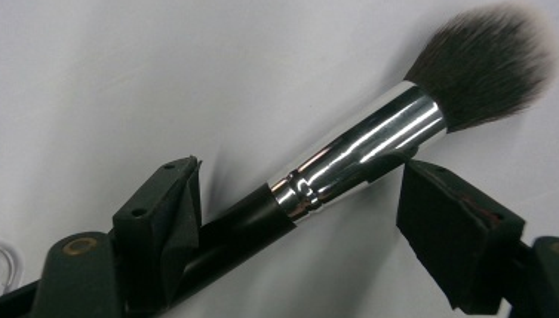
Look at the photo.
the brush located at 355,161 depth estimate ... 9 centimetres
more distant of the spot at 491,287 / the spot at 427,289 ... the spot at 427,289
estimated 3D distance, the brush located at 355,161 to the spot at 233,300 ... 7 centimetres
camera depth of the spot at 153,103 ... 11 centimetres
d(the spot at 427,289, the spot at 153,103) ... 12 centimetres
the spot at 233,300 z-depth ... 11 centimetres
